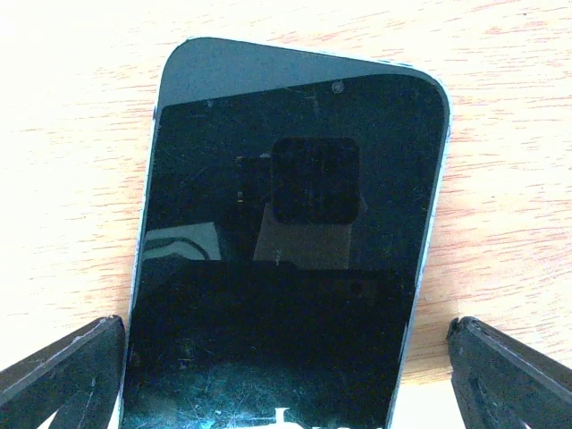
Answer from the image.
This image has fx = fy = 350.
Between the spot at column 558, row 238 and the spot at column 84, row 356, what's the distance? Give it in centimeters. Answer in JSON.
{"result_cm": 12.3}
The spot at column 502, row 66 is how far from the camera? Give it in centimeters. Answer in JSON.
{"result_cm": 9.4}
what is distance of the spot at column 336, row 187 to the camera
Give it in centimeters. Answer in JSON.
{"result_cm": 9.0}
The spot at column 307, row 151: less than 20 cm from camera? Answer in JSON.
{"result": true}
